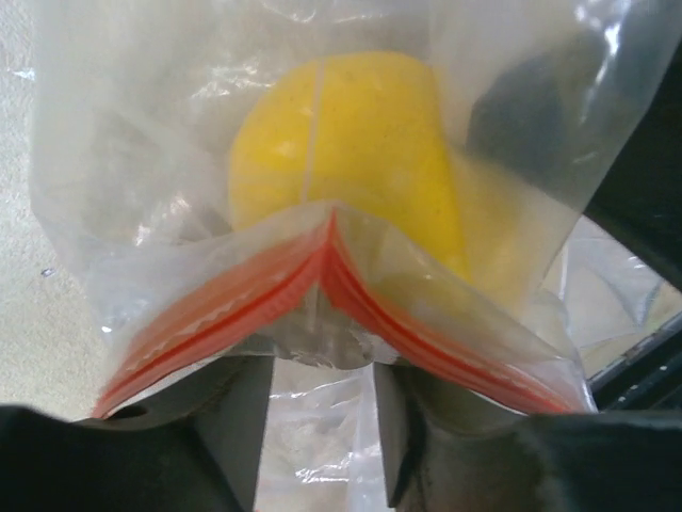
The spot at x=296, y=44 is at a depth of 11 cm.
The spot at x=597, y=365 is more remote from the camera than the spot at x=555, y=344 by 4 cm.
Comparing the spot at x=117, y=232 and the spot at x=644, y=335, the smaller distance from the camera belongs to the spot at x=117, y=232.
